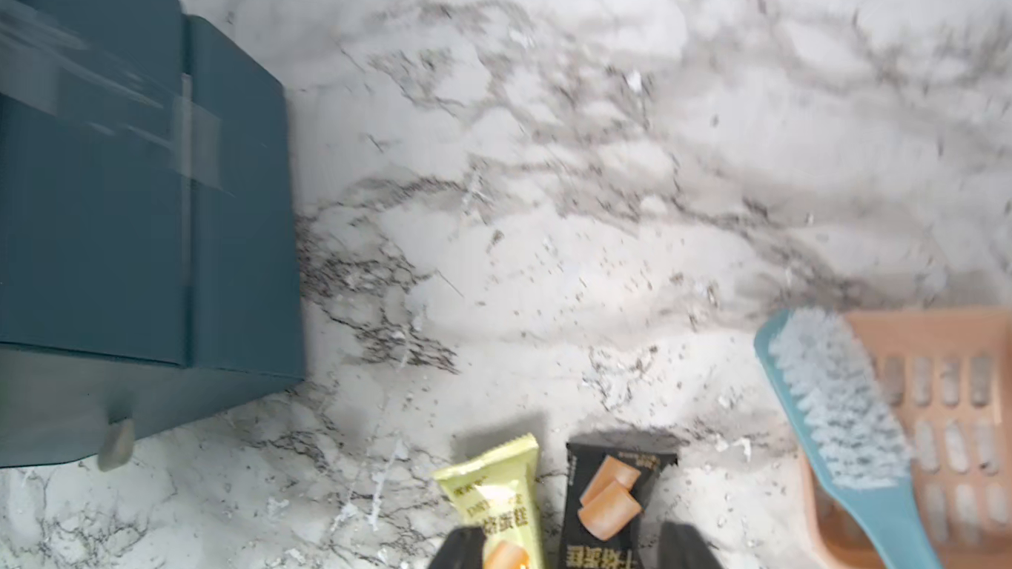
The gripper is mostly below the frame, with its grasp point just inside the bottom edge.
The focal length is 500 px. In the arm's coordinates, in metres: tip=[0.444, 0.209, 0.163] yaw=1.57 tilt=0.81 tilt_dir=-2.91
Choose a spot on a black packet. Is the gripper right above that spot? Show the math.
Black packet: pixel (606, 527)
Spot straight below the gripper: (630, 503)
Error right in the picture ≈ -0.011 m
Error up in the picture ≈ -0.009 m
Picture right, in the arm's axes = (cos(yaw), sin(yaw)) = (cos(1.57), sin(1.57)) = (0.001, 1.000)
Picture up, in the arm's axes = (-sin(yaw), cos(yaw)) = (-1.000, 0.001)
Move = error right × picture right + error up × picture up = -0.011 × (0.001, 1.000) + (-0.009) × (-1.000, 0.001) = (0.009, -0.011) m
Goal = tip + move = (0.444, 0.209) + (0.009, -0.011) = (0.453, 0.198) m
Length of the move = √(0.009² + (-0.011)²) = 0.014 m
Lined up (within 0.02 m)? 0.014 < 0.02, so yes
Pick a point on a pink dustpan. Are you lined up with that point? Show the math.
Pink dustpan: pixel (953, 436)
Spot straight below the gripper: (630, 503)
Error right in the picture ≈ 0.134 m
Error up in the picture ≈ 0.026 m
Picture right, in the arm's axes = (cos(yaw), sin(yaw)) = (cos(1.57), sin(1.57)) = (0.001, 1.000)
Picture up, in the arm's axes = (-sin(yaw), cos(yaw)) = (-1.000, 0.001)
Move = error right × picture right + error up × picture up = 0.134 × (0.001, 1.000) + 0.026 × (-1.000, 0.001) = (-0.026, 0.134) m
Goal = tip + move = (0.444, 0.209) + (-0.026, 0.134) = (0.418, 0.343) m
Length of the move = √((-0.026)² + 0.134²) = 0.136 m
Lined up (within 0.02 m)? 0.136 ≥ 0.02, so no
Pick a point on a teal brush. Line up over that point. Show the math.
Teal brush: pixel (835, 405)
Spot straight below the gripper: (630, 503)
Error right in the picture ≈ 0.081 m
Error up in the picture ≈ 0.036 m
Picture right, in the arm's axes = (cos(yaw), sin(yaw)) = (cos(1.57), sin(1.57)) = (0.001, 1.000)
Picture up, in the arm's axes = (-sin(yaw), cos(yaw)) = (-1.000, 0.001)
Move = error right × picture right + error up × picture up = 0.081 × (0.001, 1.000) + 0.036 × (-1.000, 0.001) = (-0.036, 0.081) m
Goal = tip + move = (0.444, 0.209) + (-0.036, 0.081) = (0.408, 0.290) m
Length of the move = √((-0.036)² + 0.081²) = 0.089 m
Lined up already (within 0.02 m)? 0.089 ≥ 0.02, so no
